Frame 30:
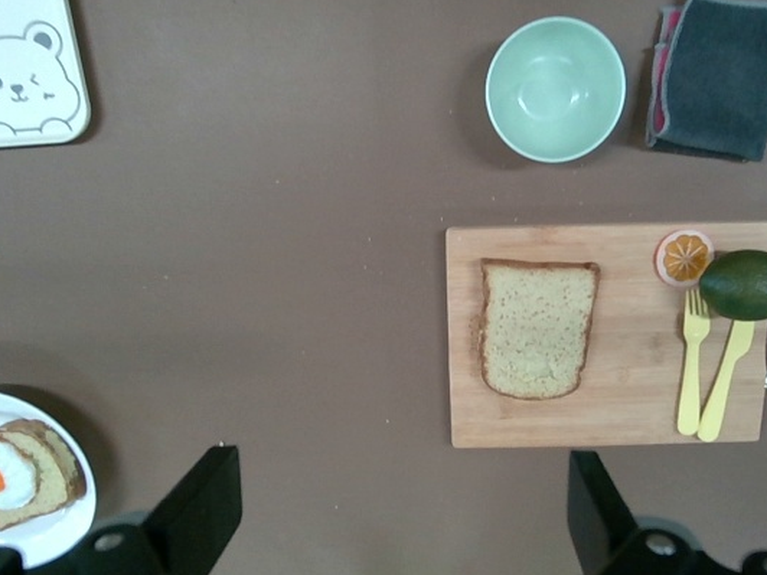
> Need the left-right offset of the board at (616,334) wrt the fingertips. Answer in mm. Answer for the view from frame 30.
Roughly 188 millimetres right for the board at (616,334).
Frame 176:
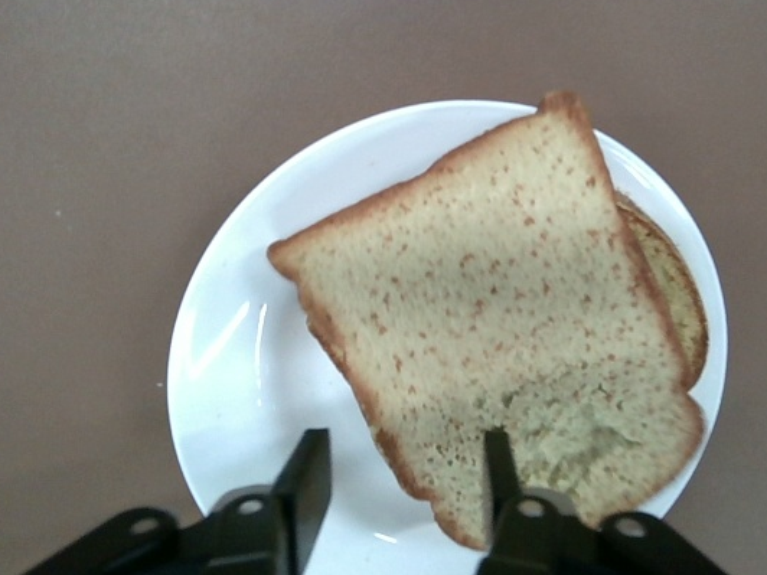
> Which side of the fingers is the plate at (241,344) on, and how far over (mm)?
About 65 millimetres left, I think.
